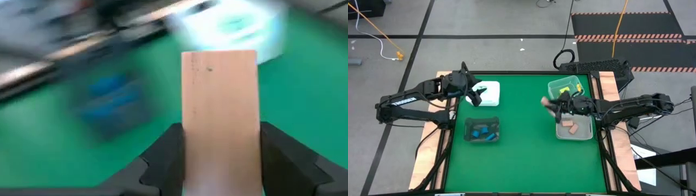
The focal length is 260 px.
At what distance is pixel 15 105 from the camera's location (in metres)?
0.569

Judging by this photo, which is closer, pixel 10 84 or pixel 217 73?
pixel 217 73

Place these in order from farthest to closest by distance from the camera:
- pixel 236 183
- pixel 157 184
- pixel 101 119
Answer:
1. pixel 101 119
2. pixel 236 183
3. pixel 157 184

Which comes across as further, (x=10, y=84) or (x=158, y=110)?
(x=10, y=84)

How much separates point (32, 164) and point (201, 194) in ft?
1.306

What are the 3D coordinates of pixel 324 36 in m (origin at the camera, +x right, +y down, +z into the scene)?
(0.262, -0.106, 0.431)

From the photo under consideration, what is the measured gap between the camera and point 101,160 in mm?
377

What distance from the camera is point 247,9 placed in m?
0.446

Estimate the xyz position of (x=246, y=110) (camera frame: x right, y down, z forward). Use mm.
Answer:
(26, 4, 93)

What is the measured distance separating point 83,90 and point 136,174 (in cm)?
47.1

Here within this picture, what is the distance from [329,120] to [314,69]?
0.103 metres

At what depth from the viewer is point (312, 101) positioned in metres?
0.338

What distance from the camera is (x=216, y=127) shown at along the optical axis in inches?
3.66

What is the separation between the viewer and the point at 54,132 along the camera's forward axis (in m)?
0.458

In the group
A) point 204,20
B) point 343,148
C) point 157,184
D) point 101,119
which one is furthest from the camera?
point 204,20

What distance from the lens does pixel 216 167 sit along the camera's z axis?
0.300 feet

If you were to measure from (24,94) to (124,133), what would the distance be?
326mm

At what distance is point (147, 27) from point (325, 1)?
2.050 meters

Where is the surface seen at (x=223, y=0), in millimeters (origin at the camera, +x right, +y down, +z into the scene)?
(100, -197, 514)

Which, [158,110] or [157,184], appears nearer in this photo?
[157,184]

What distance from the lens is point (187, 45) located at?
21.43 inches

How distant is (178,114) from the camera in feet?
1.306

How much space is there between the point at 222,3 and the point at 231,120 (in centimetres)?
47.7
